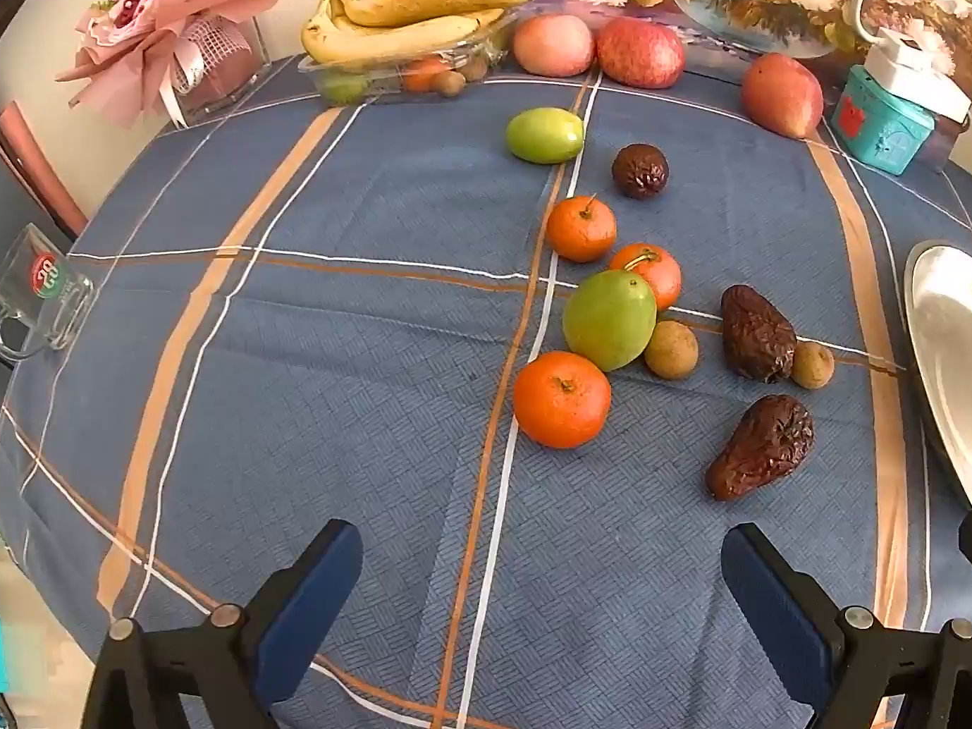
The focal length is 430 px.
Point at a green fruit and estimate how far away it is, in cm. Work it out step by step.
Location: (610, 311)
Edge pixels: (574, 292), (648, 341)
Span in pixels = √((648 − 574)² + (341 − 292)²) = 89 px
Actual span ≈ 3.6 cm
Distance from the camera = focal length × actual span / span in pixels = 430 × 3.6 / 89 = 17.4 cm
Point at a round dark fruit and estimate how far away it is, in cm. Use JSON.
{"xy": [638, 165], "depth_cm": 21.9}
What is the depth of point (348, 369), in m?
0.196
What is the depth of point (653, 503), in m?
0.171
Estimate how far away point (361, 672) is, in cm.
14.2
